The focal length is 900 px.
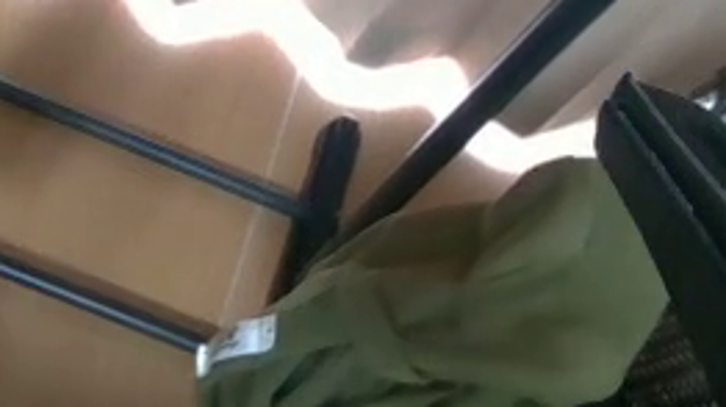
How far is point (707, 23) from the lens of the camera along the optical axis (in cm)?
80.1

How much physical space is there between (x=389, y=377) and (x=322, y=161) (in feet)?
1.725

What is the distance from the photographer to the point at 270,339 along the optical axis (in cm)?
38.9

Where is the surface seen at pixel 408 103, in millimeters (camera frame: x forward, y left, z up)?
(921, -44, 100)

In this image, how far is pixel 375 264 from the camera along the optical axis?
1.170ft

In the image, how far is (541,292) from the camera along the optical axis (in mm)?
349

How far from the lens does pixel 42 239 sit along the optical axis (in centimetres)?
75.7

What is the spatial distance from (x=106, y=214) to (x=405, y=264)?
19.16 inches

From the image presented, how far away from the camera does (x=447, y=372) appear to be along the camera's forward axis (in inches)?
13.19

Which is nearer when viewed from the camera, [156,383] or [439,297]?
[439,297]

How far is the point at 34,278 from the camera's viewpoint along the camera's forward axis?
0.742 m

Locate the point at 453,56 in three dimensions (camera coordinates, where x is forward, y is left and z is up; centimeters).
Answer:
(90.0, -8.6, 14.3)

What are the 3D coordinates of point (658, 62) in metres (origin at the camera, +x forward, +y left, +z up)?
(0.852, -0.259, 0.127)

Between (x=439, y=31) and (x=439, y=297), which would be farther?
(x=439, y=31)

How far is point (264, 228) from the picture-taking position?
83.3 centimetres

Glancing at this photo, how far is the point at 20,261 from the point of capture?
742mm

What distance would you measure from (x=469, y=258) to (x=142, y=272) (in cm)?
48.8

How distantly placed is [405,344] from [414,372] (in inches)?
0.41

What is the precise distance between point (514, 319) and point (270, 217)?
0.514 meters

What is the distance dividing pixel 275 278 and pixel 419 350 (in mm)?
485
